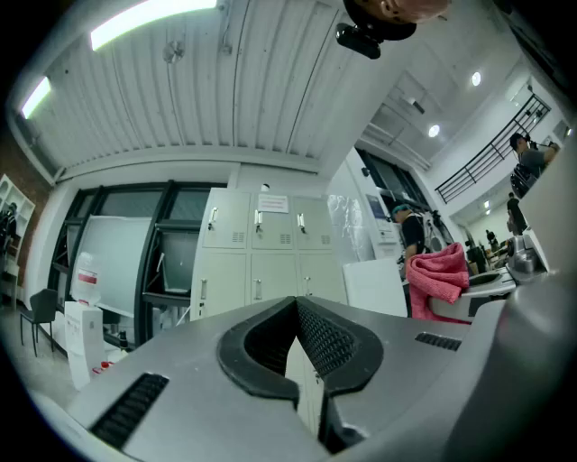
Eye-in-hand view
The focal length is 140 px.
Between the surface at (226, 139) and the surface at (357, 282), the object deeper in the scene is the surface at (226, 139).
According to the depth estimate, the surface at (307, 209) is 1.02 m from the camera.
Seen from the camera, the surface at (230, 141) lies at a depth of 1.52 m.
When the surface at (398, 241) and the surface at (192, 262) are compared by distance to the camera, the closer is the surface at (192, 262).
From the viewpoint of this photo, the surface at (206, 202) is 1.75 m away.
